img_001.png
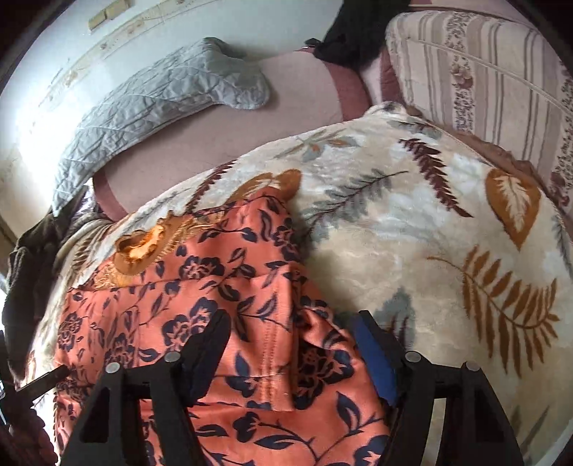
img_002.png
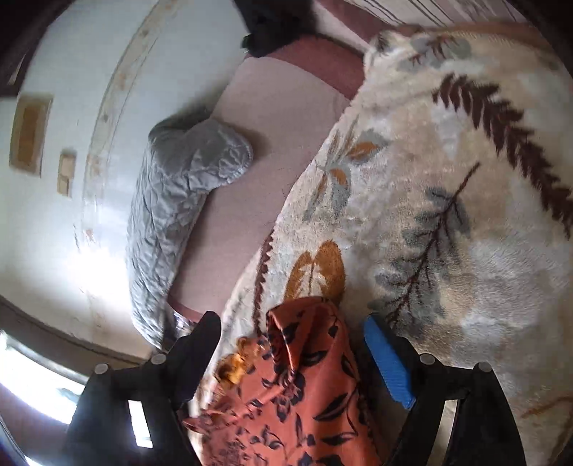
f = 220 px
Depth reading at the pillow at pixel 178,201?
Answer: Around 355mm.
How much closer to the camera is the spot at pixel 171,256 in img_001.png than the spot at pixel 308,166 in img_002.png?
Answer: 107mm.
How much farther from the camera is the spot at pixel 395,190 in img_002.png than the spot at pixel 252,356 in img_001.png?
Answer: 33mm.
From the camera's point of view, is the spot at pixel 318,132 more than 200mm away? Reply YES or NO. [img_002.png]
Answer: YES.
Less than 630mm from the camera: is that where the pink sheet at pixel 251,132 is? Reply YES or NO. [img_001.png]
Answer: YES.
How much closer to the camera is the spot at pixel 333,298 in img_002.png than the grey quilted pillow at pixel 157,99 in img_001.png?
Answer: 124mm.
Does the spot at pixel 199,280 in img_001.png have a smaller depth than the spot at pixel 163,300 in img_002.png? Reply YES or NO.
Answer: YES.
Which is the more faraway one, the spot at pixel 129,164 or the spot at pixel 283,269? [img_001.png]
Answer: The spot at pixel 129,164.
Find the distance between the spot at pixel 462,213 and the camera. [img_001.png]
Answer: Around 212mm.
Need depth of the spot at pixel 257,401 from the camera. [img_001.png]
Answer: Around 119mm.
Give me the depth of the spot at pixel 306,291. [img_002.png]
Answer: Around 258mm.
